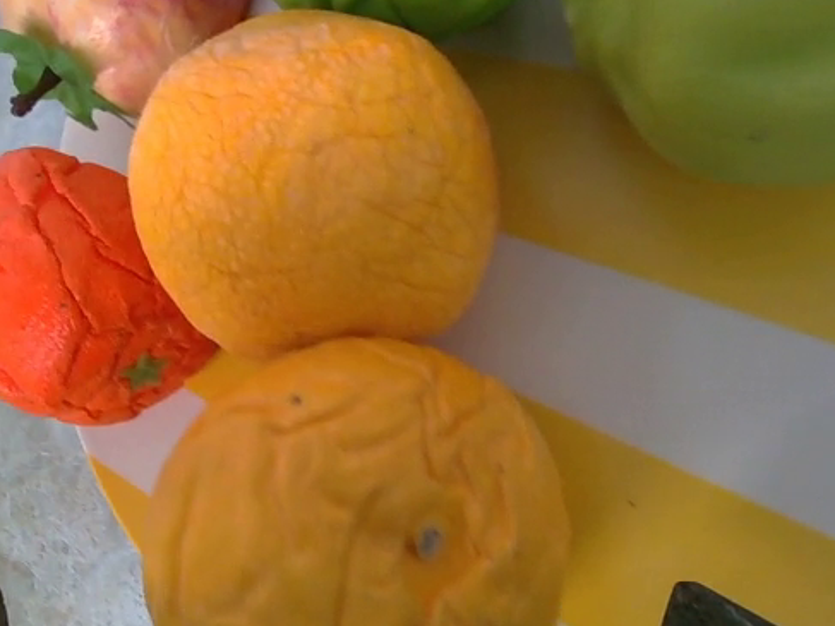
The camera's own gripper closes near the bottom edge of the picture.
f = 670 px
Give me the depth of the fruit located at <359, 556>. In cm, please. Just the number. 8.6
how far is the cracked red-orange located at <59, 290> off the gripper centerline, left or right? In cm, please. 5.4 to the left
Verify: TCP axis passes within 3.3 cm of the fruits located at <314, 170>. no
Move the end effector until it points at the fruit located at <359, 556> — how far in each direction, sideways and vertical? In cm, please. 0.3 to the right; 1.5 up
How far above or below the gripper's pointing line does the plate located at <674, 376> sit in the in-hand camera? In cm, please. 2.1 up
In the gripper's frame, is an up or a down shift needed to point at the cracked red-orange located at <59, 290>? up
